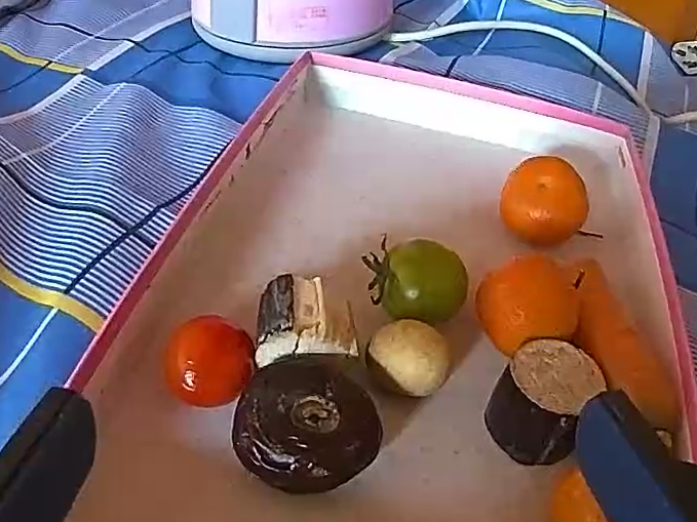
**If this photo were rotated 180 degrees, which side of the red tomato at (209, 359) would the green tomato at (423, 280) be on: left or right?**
left

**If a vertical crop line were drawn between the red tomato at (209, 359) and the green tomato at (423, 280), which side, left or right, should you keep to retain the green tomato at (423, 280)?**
right

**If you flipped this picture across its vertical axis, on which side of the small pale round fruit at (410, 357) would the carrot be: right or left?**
left

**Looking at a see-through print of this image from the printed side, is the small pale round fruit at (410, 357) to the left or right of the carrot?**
left

